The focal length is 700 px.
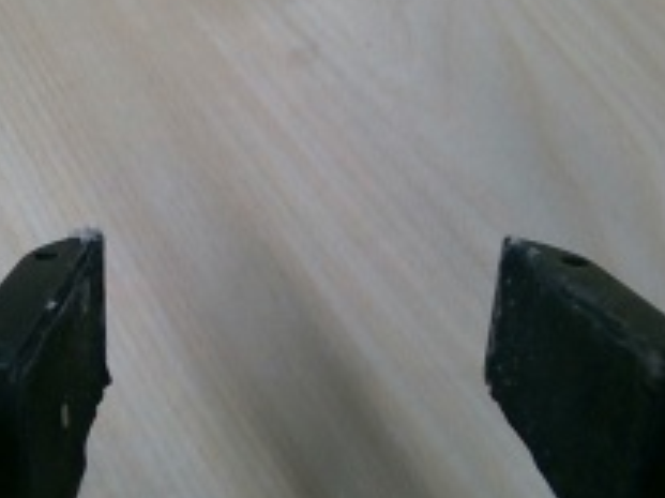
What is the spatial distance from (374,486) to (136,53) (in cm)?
11.4

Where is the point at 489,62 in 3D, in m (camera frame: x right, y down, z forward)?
(0.037, -0.044, 0.171)

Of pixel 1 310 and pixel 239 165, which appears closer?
pixel 1 310

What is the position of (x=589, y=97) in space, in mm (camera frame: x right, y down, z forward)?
(59, -35, 171)

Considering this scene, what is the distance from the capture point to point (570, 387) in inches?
3.38

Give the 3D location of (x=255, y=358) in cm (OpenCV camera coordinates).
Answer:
(-1.7, 2.4, 15.2)

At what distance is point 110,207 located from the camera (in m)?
0.16

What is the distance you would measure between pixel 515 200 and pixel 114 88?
0.10 metres

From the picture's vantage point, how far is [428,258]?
0.522 feet

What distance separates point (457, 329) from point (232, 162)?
0.204 feet

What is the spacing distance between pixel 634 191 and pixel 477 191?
0.04 metres

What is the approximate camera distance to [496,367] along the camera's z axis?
0.10 meters

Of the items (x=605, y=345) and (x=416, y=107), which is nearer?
(x=605, y=345)

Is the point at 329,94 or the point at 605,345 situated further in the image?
the point at 329,94

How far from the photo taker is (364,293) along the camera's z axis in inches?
6.16

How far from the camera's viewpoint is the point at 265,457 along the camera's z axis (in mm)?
148

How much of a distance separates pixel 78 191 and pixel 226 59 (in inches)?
1.88

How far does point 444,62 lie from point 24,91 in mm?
102

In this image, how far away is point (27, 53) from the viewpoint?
6.45 inches

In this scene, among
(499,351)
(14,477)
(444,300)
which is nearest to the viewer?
(14,477)

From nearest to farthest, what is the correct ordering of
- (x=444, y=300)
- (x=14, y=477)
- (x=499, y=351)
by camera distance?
(x=14, y=477)
(x=499, y=351)
(x=444, y=300)

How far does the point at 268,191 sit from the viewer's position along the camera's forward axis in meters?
0.16

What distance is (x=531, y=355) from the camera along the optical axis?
0.308ft
